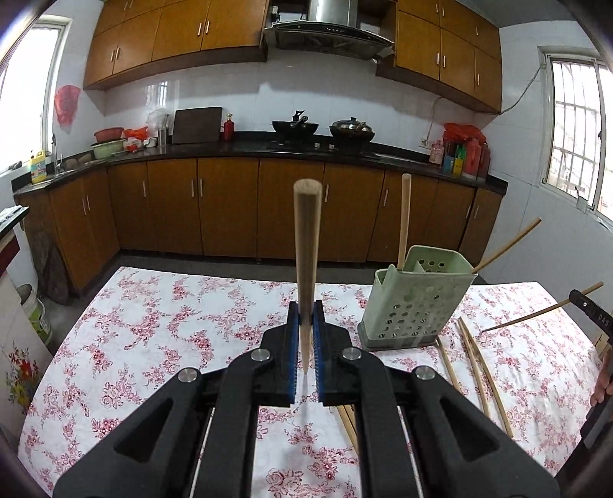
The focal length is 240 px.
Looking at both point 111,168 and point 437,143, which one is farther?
point 437,143

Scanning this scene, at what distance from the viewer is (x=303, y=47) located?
131.5 cm

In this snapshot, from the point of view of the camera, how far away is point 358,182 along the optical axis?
4.536ft

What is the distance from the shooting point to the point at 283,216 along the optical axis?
1.460 meters

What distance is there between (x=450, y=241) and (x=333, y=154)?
1137 mm

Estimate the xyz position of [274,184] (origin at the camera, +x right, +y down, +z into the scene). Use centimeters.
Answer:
(-18.5, -38.1, 135.4)

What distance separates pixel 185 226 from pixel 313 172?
0.905 meters

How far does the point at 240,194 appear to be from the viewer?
1.363 meters

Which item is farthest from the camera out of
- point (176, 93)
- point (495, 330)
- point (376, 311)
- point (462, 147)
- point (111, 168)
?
point (462, 147)

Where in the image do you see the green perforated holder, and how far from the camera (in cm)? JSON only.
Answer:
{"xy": [416, 303], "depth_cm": 26.9}

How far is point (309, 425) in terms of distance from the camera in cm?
20.8

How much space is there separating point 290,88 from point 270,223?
3.644ft

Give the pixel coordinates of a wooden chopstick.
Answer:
(307,245)

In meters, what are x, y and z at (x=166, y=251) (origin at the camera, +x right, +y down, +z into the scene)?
(-1.023, 0.021, 1.524)

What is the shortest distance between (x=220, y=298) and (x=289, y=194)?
1.103 m

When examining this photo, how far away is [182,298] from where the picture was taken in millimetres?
358

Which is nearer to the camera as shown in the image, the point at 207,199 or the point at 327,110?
the point at 207,199

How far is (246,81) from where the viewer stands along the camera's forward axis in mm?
1486

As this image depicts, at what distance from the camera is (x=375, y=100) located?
1.618 m
